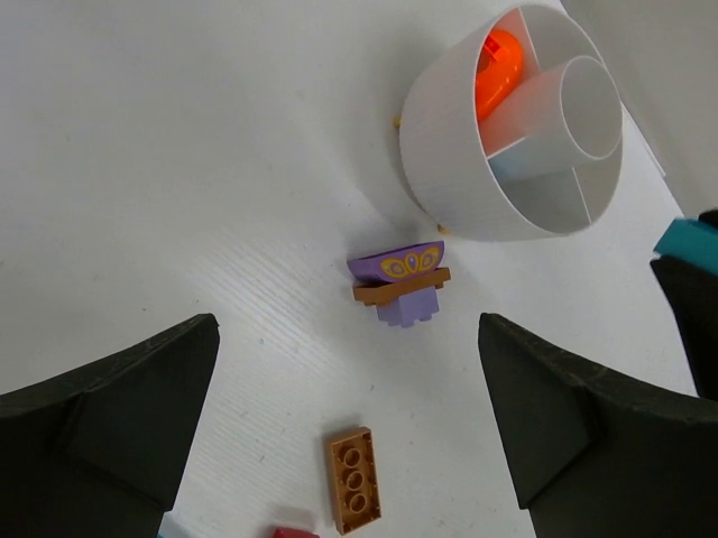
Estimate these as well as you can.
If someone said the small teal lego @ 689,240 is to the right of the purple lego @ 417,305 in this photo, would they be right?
yes

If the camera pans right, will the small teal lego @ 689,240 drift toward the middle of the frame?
yes

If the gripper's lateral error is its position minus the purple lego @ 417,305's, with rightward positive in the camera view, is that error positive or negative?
negative

